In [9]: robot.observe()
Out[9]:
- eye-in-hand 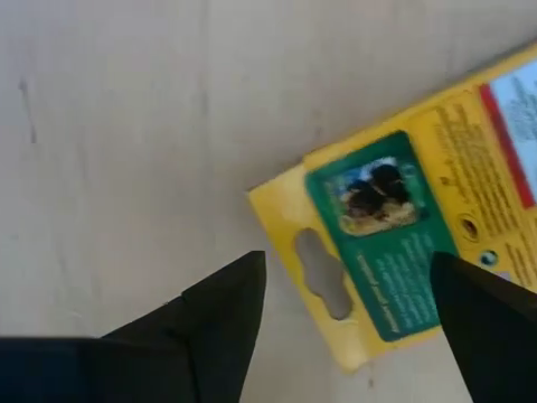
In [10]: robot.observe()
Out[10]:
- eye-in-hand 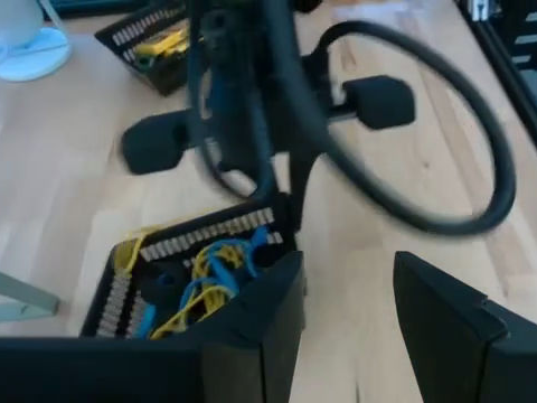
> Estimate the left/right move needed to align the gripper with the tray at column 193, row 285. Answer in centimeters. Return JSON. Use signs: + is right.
{"right_cm": -10.4}
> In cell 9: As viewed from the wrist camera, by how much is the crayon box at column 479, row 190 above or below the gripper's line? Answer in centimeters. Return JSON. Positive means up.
{"up_cm": 2.3}
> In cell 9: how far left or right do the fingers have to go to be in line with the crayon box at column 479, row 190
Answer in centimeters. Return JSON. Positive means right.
{"right_cm": 3.8}
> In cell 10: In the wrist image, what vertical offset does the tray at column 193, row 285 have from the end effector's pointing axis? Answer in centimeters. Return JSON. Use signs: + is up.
{"up_cm": -10.0}
